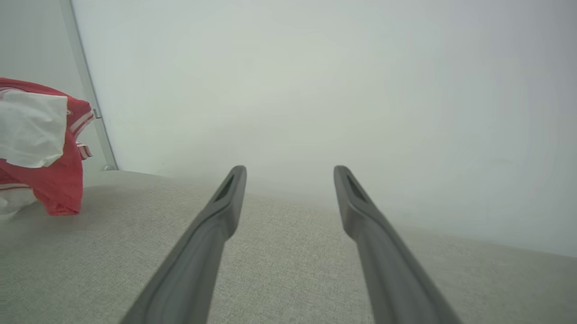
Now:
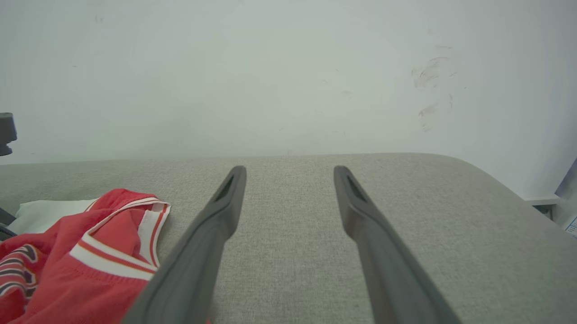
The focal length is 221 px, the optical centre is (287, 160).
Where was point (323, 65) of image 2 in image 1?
[475, 127]
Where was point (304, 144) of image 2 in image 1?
[428, 210]
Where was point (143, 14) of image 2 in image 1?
[288, 62]
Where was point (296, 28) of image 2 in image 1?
[449, 85]
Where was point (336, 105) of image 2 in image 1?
[481, 175]
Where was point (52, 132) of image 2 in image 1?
[185, 150]
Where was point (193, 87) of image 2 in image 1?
[318, 132]
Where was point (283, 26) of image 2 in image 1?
[433, 82]
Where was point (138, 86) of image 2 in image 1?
[267, 124]
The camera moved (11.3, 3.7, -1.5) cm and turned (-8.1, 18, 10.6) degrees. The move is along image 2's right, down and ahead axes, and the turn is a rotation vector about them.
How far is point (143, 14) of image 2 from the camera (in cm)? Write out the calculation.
In image 1: (288, 62)
Lens distortion: too large to triangulate
Depth by eye ≈ 45.4 cm
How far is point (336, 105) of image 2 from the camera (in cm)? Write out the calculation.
In image 1: (481, 175)
Lens distortion: too large to triangulate
Depth by eye ≈ 53.9 cm
